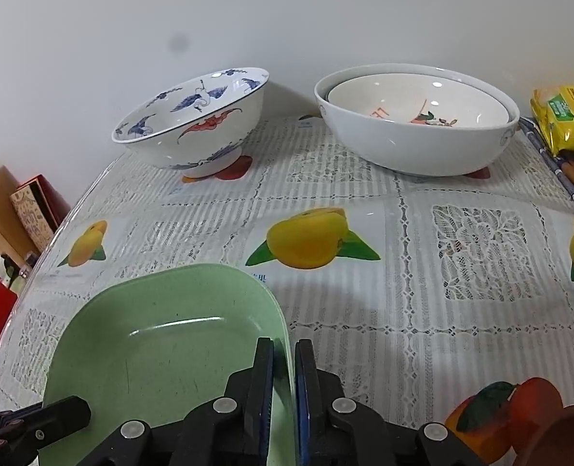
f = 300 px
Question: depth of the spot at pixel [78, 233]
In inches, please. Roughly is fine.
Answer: 12 inches

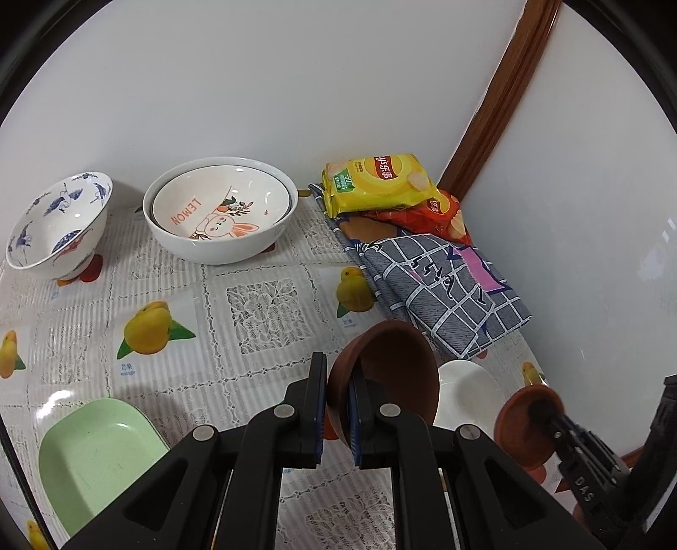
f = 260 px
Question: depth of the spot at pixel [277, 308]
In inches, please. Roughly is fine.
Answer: 11 inches

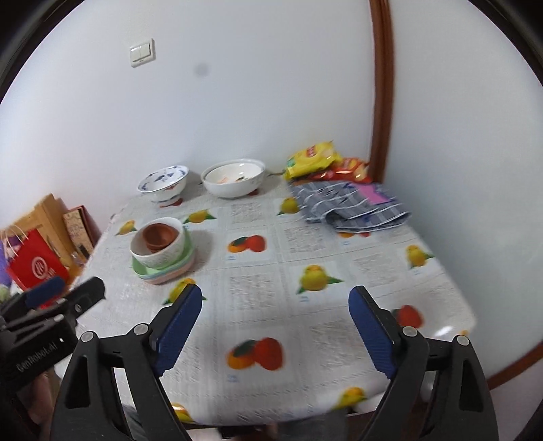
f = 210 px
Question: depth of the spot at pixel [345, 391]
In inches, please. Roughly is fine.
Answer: 8 inches

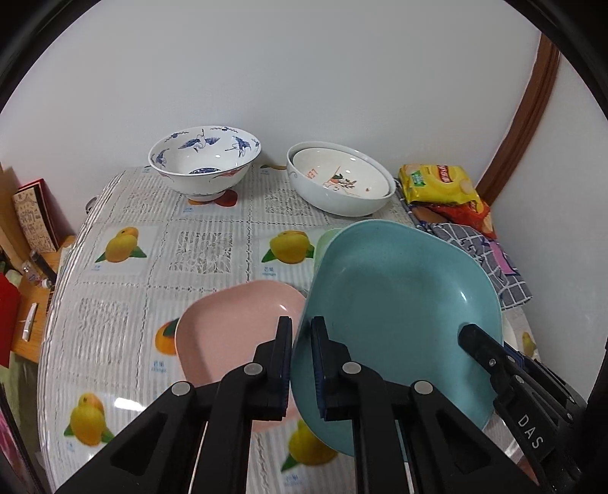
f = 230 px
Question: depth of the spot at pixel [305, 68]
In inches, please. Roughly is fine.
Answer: 12 inches

